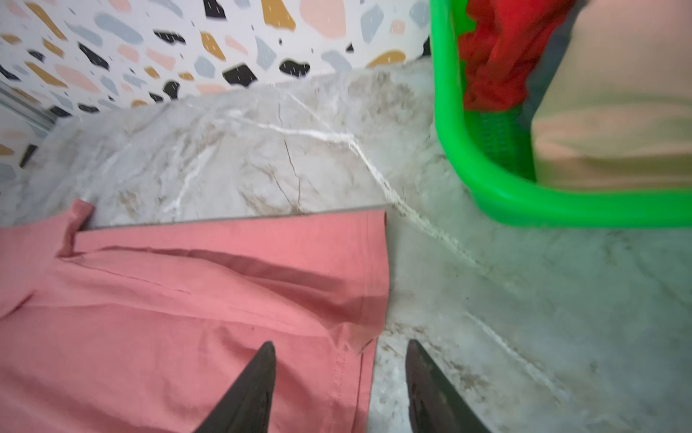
### On a centred gripper, which side is a bumper pad against the crumpled bright red t-shirt at (x=497, y=56) least needed, right or left?
left

### With x increasing rightward, is the step dx from the image centre to the folded pale peach t-shirt at (x=617, y=112) positive?
yes

### Which way should a virtual pan shift the view, right or left, so that the crumpled bright red t-shirt at (x=497, y=56) drifts toward the edge?
left

